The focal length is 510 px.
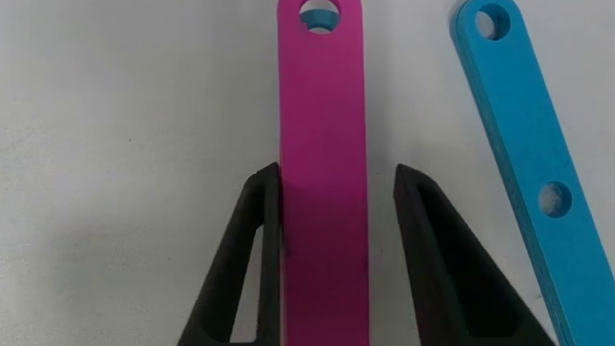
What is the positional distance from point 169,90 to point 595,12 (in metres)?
0.128

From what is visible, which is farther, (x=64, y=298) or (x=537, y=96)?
(x=537, y=96)

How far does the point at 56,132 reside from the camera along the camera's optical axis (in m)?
0.124

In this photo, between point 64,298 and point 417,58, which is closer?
point 64,298

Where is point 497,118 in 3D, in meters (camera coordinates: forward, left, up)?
(0.139, -0.052, 0.015)

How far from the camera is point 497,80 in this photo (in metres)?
0.140

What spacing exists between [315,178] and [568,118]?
0.083 metres

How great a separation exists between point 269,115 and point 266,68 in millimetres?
12

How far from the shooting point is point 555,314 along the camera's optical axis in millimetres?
138

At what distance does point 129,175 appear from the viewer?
0.414 ft

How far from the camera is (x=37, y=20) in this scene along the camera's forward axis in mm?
127

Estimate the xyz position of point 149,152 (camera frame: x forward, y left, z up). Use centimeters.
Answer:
(12.8, 4.0, 0.5)

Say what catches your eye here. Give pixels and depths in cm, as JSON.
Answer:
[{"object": "blue bar", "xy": [546, 197], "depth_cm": 14.2}, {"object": "pink bar", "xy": [322, 157], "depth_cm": 11.7}]

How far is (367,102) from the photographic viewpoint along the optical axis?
0.140m

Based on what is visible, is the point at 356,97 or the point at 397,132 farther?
the point at 397,132

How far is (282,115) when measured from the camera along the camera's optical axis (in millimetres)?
118

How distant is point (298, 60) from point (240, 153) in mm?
29

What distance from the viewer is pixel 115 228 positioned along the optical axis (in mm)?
124
